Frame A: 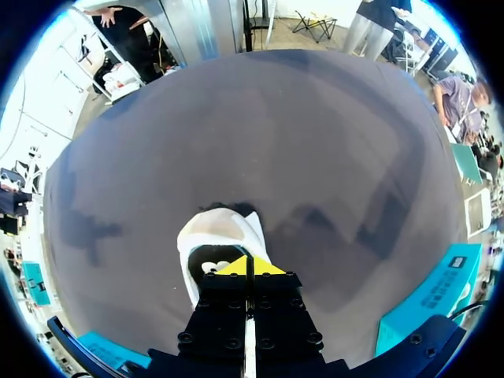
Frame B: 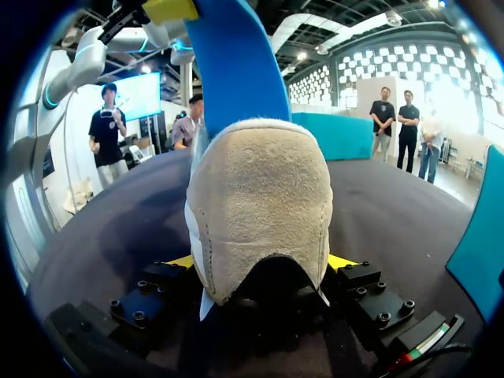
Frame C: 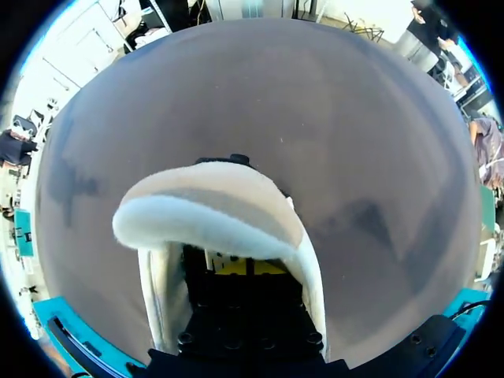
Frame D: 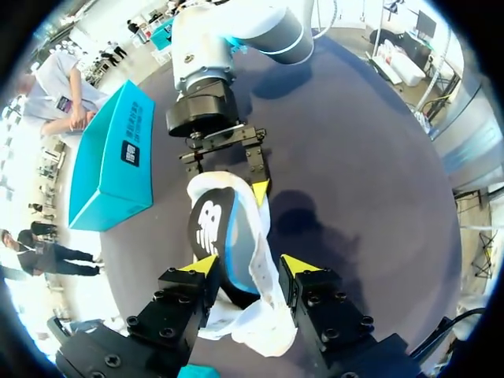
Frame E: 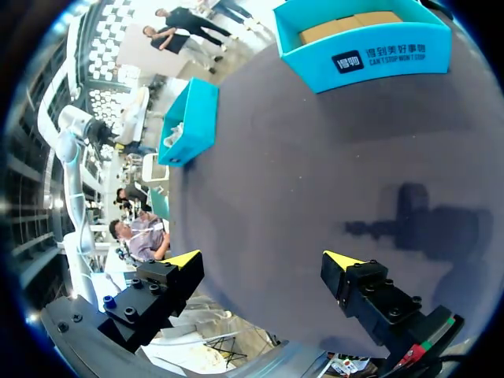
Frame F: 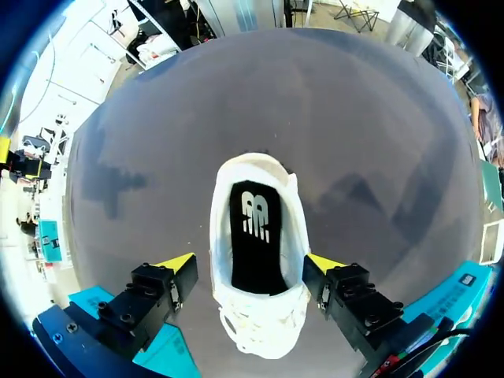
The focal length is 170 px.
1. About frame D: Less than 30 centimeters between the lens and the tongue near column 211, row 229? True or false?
True.
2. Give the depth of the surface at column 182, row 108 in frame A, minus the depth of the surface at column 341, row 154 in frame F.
6.1 centimeters.
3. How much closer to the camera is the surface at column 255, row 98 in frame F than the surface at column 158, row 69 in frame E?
349.8 centimeters.
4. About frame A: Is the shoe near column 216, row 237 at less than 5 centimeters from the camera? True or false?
False.
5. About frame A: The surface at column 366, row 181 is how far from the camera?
Approximately 23.0 centimeters.
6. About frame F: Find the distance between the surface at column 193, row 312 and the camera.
Approximately 23.2 centimeters.
